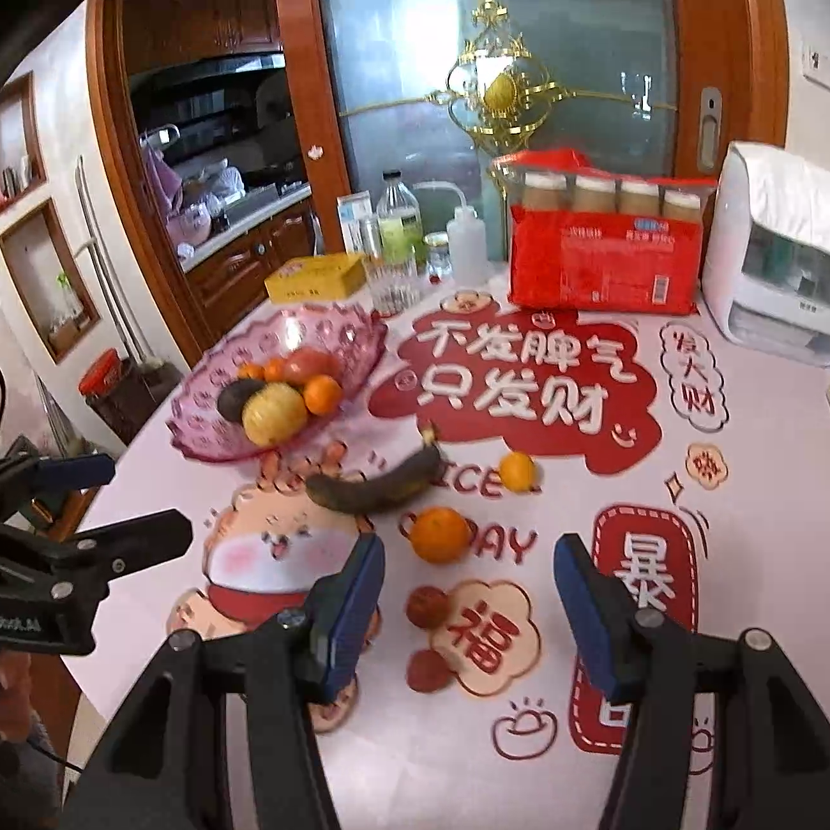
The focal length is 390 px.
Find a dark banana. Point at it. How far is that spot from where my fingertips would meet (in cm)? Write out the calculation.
Where the fingertips would meet: pixel (472, 547), depth ≈ 12.9 cm
Dark banana: pixel (377, 488), depth ≈ 32.2 cm
Ahead = object depth - fingertip depth = 32.2 - 12.9 = 19.3 cm
Right of the fingertips ≈ -7.8 cm
Down from the fingertips ≈ 0.5 cm
Distance = sqrt(ahead^2 + right^2 + down^2) = sqrt(19.3^2 + (-7.8)^2 + 0.5^2) = 20.8 cm
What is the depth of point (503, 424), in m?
0.40
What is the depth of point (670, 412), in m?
0.39
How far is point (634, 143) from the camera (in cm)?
46.1
